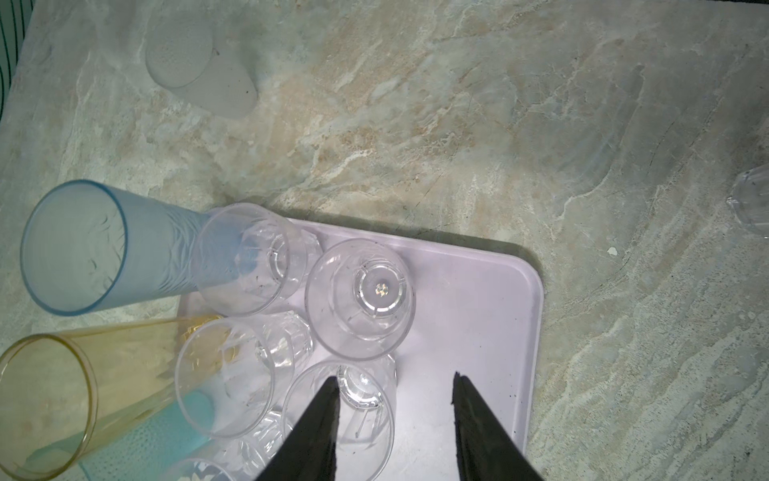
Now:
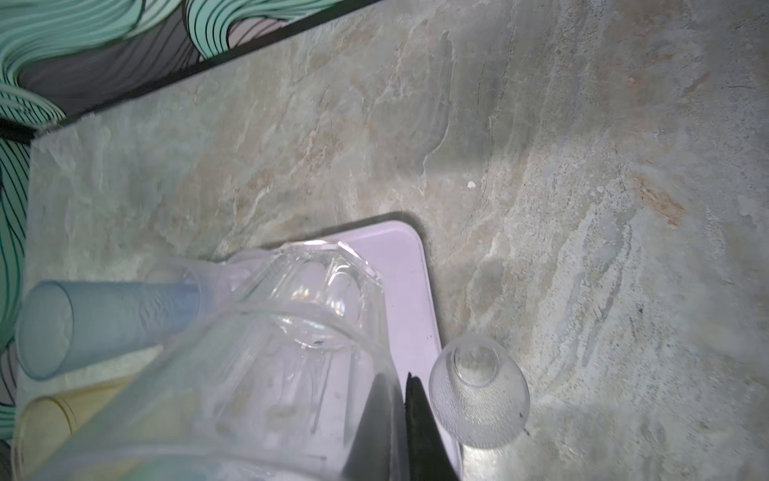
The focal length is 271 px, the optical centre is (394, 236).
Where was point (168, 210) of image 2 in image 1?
[226, 123]
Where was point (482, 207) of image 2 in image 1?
[616, 280]
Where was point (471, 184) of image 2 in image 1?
[613, 251]
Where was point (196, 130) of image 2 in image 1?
[289, 40]
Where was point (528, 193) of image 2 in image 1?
[672, 287]
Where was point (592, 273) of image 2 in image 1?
[711, 398]
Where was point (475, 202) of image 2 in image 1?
[611, 272]
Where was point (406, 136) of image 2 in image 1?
[555, 165]
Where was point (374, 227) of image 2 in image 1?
[491, 255]
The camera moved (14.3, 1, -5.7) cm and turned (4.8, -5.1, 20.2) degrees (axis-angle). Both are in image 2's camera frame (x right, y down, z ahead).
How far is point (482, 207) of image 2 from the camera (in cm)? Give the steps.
In image 1: (616, 280)
Lens distortion: small
Without the rotation = (616, 280) rotated by (-4.8, 5.1, -20.2) degrees = (666, 216)
Parallax in x = 666 - 482 = 184 px
Pixels from centre = 666 - 394 = 272 px
Depth = (focal length · move right - pixels from centre · move ahead) / parallax = (271 · 14.3 - 272 · (-5.7)) / 184 = (3875.3 - (-1550.4)) / 184 = 5425.7 / 184 = 29.5 cm
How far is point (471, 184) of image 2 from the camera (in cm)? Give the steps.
In image 1: (613, 251)
Lens distortion: small
Without the rotation = (613, 251) rotated by (-4.8, 5.1, -20.2) degrees = (650, 188)
Parallax in x = 650 - 471 = 179 px
Pixels from centre = 650 - 394 = 256 px
Depth = (focal length · move right - pixels from centre · move ahead) / parallax = (271 · 14.3 - 256 · (-5.7)) / 179 = (3875.3 - (-1459.2)) / 179 = 5334.5 / 179 = 29.8 cm
